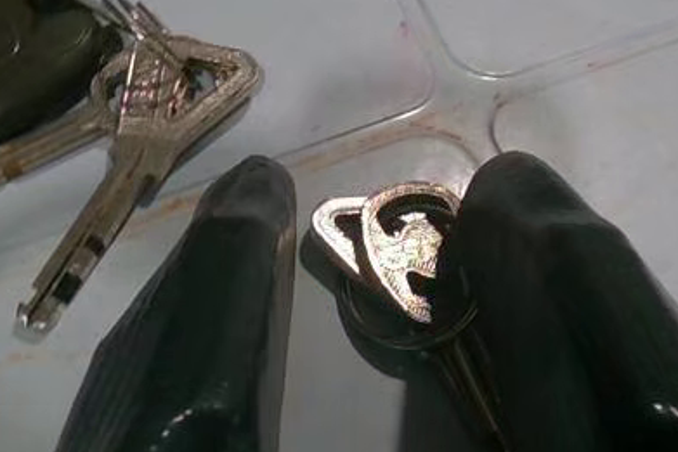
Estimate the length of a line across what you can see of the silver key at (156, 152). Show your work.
Real span ≈ 5.7 cm
Opposite edges: (39, 340), (222, 48)
Apparent span = √((222 − 39)² + (340 − 48)²) = 345 px
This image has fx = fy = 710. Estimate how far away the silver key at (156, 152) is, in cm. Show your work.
Distance = focal length × real span / apparent span = 710 × 5.7 / 345 = 11.7 cm
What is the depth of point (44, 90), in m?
0.116
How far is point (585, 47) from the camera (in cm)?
13.7
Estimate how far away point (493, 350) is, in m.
0.094
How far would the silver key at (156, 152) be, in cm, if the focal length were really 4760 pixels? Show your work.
Distance = focal length × real span / apparent span = 4760 × 5.7 / 345 = 78.6 cm
